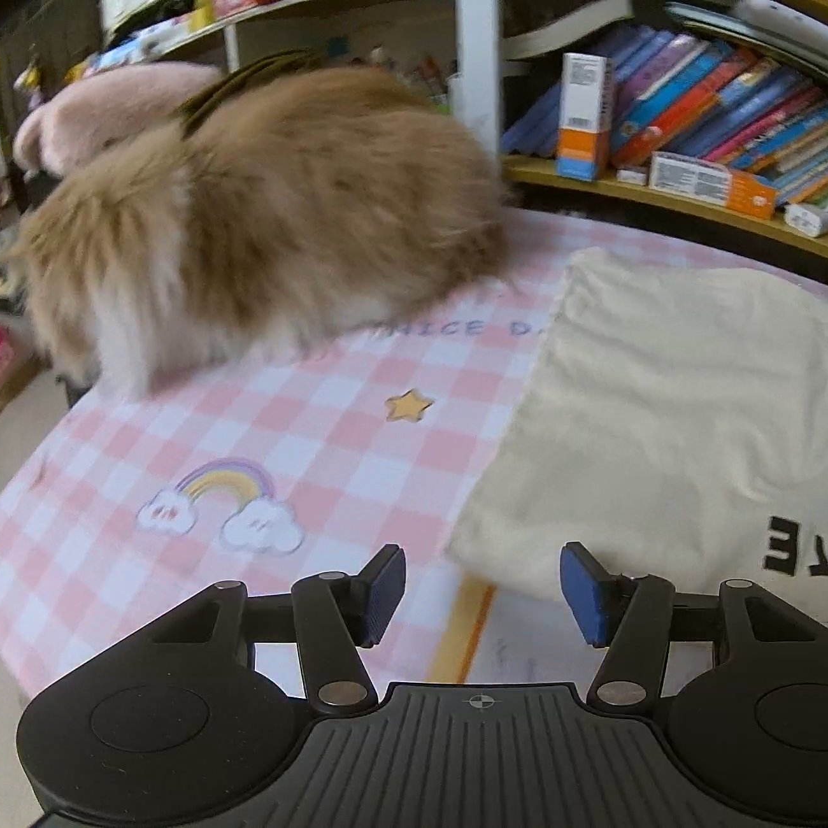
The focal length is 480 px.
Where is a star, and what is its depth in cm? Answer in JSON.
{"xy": [409, 406], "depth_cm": 26.3}
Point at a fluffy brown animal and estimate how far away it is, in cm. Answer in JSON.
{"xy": [259, 211], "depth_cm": 26.0}
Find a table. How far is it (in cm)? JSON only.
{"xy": [164, 446], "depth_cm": 24.1}
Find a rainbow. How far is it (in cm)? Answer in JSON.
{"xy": [227, 477], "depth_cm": 22.7}
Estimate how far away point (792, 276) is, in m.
0.41
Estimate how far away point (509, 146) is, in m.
0.52
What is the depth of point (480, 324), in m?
0.32
